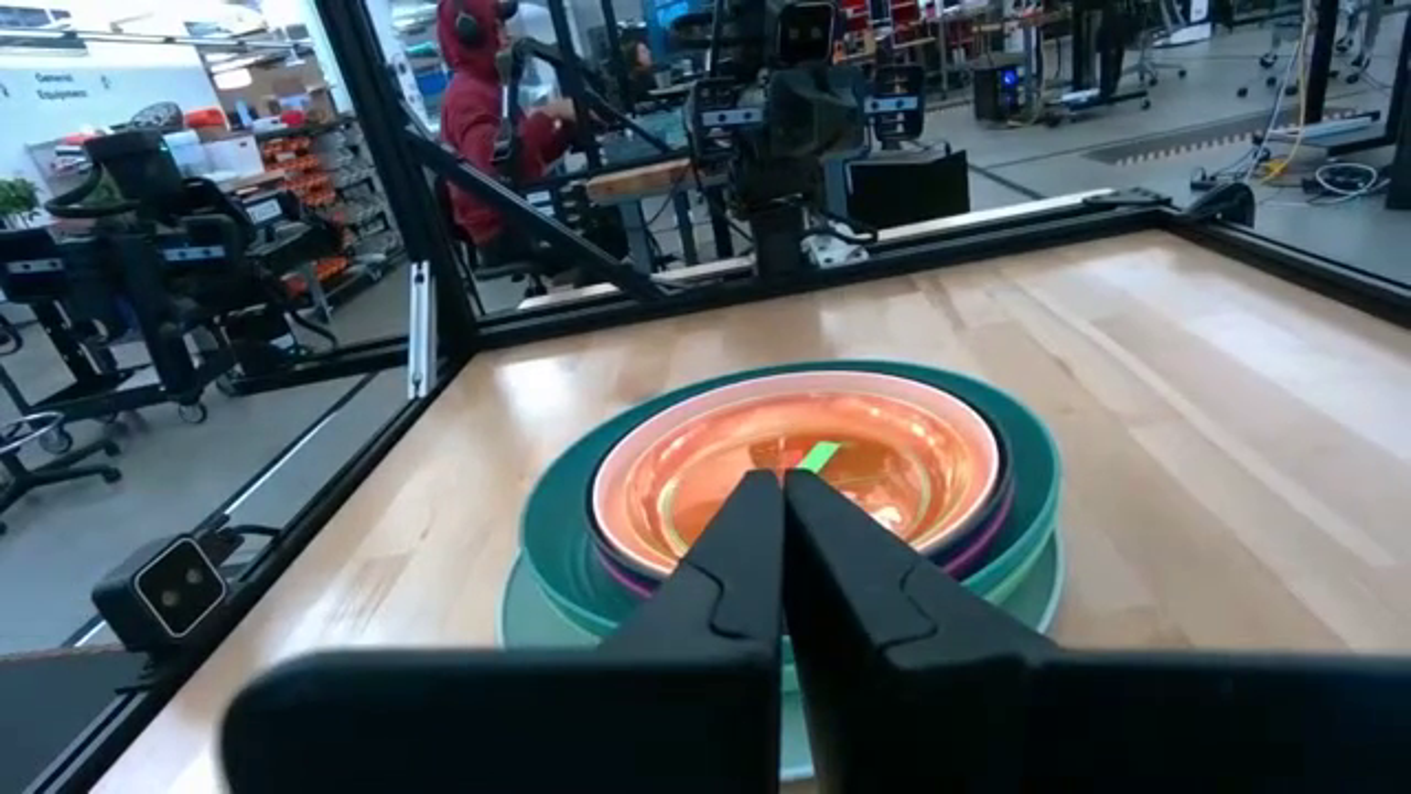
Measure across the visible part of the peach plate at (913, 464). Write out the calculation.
Actual size ~ 17.9 cm
Edges: (594, 487), (998, 450)
Apparent size = sqrt((998 - 594)**2 + (487 - 450)**2) = 406 px
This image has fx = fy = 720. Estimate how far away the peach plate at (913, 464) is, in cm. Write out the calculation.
Distance from the camera = focal length * actual size / apparent size = 720 * 17.9 / 406 = 31.7 cm
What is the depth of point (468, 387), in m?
0.70
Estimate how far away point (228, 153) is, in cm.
408.7
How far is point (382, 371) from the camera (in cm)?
80.3
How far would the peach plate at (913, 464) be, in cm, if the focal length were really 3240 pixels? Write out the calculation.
Distance from the camera = focal length * actual size / apparent size = 3240 * 17.9 / 406 = 142.8 cm
